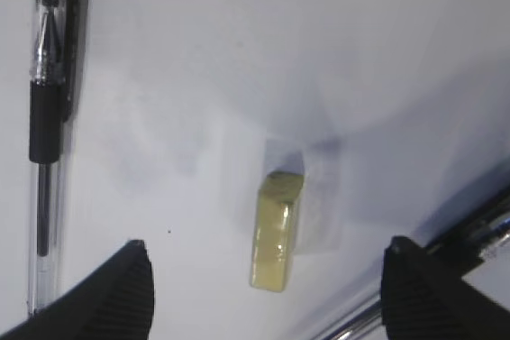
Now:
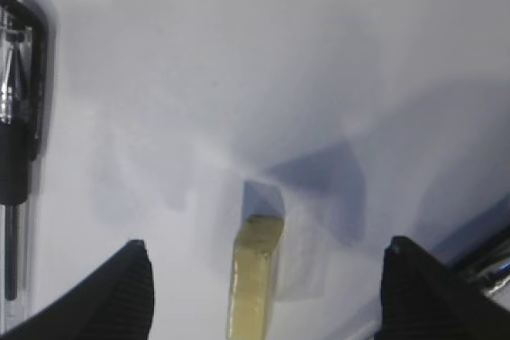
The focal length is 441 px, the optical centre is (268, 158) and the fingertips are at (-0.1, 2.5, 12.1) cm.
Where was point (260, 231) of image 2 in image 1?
[282, 184]
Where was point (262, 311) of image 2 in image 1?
[284, 258]
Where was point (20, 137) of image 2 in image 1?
[54, 98]
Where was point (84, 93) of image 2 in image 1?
[114, 57]
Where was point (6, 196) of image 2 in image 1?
[40, 154]
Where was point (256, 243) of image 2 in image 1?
[278, 195]
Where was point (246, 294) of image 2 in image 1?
[268, 243]
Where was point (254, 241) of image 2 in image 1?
[276, 193]
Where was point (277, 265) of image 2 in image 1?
[297, 218]
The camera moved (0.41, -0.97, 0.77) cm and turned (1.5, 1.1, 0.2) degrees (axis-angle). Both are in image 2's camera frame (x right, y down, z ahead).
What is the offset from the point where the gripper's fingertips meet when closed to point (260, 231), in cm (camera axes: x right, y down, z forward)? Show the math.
Match in image 1: (282, 184)
Lens distortion: small
With the camera's turn undone = (282, 184) rotated by (-1.5, -1.1, -0.2) degrees = (274, 196)
Shift in y = 196 − 231 = -35 px
Pixels from centre = 196 − 158 = 38 px
Depth = (focal length × move down − pixels from centre × move ahead) ÷ shift = (441 × (-0.97) − 38 × 0.77) ÷ (-35) = (-427.77 − 29.26) ÷ (-35) = -457.03 ÷ (-35) = 13.1 cm
Right of the camera = (x − centre x) × depth ÷ focal length = (260 − 268) × 13.1 ÷ 441 = -0.2 cm
Down from the camera = (y − centre y) × depth ÷ focal length = (231 − 158) × 13.1 ÷ 441 = 2.2 cm
Offset = (right, down, depth) − fingertips = (-0.2, 2.2, 13.1) − (-0.1, 2.5, 12.1) = (-0.1, -0.3, 1.0) cm
Is that point where the fingertips would close? maybe
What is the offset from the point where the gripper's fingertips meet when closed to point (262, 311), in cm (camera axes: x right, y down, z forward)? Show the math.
Match in image 1: (284, 258)
Lens distortion: small
With the camera's turn undone = (284, 258) rotated by (-1.5, -1.1, -0.2) degrees = (276, 270)
Shift in y = 270 − 311 = -41 px
Pixels from centre = 270 − 158 = 112 px
Depth = (focal length × move down − pixels from centre × move ahead) ÷ shift = (441 × (-0.97) − 112 × 0.77) ÷ (-41) = (-427.77 − 86.24) ÷ (-41) = -514.01 ÷ (-41) = 12.5 cm
Right of the camera = (x − centre x) × depth ÷ focal length = (262 − 268) × 12.5 ÷ 441 = -0.2 cm
Down from the camera = (y − centre y) × depth ÷ focal length = (311 − 158) × 12.5 ÷ 441 = 4.3 cm
Offset = (right, down, depth) − fingertips = (-0.2, 4.3, 12.5) − (-0.1, 2.5, 12.1) = (-0.1, 1.8, 0.4) cm
Is that point where the fingertips would close? maybe
